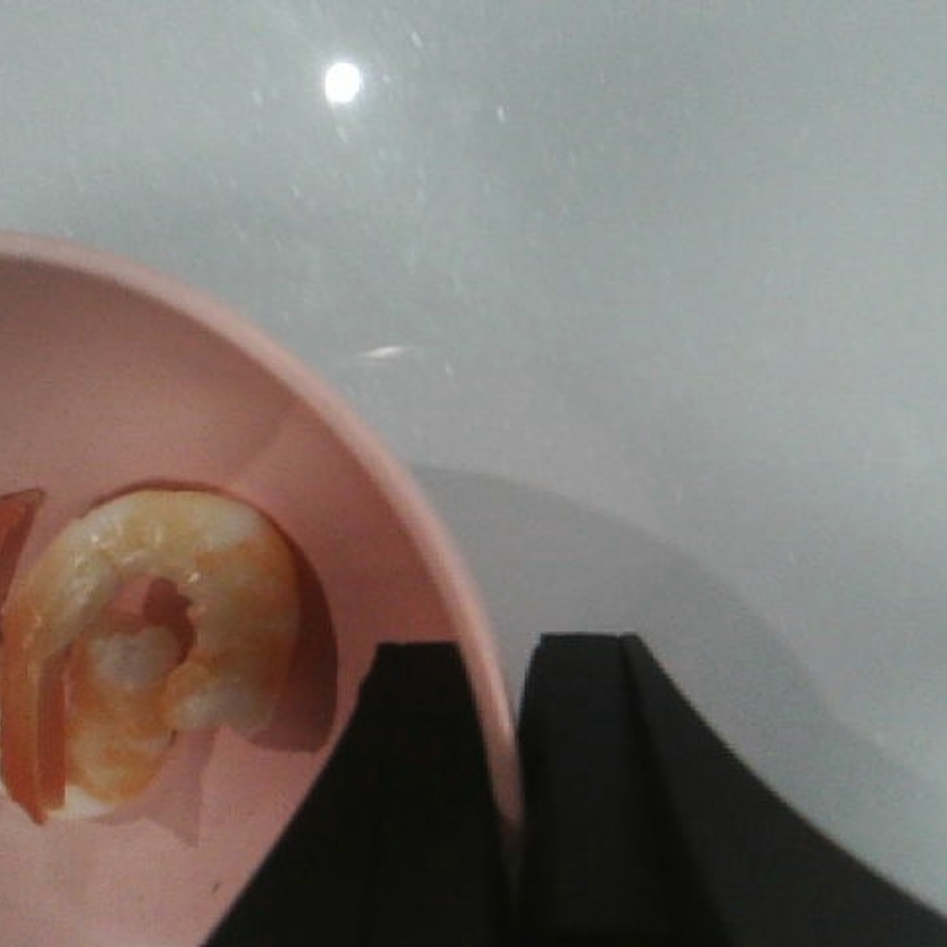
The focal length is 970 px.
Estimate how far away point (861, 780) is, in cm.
15.1
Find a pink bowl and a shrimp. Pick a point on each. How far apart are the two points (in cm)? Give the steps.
Pink bowl: at (30, 360), depth ≈ 12.6 cm
Shrimp: at (91, 685), depth ≈ 14.4 cm
Gap across the image ≈ 4.6 cm
Depth gap = 14.4 - 12.6 = 1.8 cm
Distance = sqrt(gap across the image^2 + depth gap^2) = sqrt(4.6^2 + 1.8^2) = 4.9 cm
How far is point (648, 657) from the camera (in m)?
0.106
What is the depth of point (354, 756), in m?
0.090
